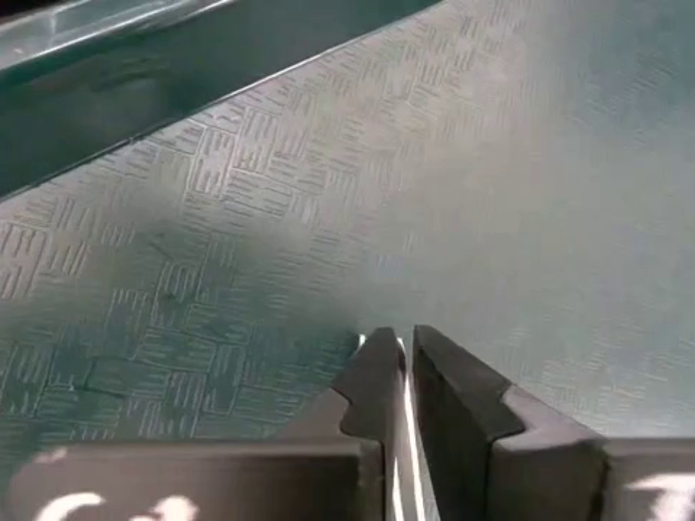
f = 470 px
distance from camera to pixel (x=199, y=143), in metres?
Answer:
0.116 m
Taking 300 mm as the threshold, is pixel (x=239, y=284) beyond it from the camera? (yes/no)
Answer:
no
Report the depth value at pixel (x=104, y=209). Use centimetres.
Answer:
10.9 cm
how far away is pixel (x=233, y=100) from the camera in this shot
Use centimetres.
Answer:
11.8 cm
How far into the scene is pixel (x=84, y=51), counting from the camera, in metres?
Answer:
0.094 m
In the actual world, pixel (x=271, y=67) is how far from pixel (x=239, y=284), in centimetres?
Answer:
5.6 cm
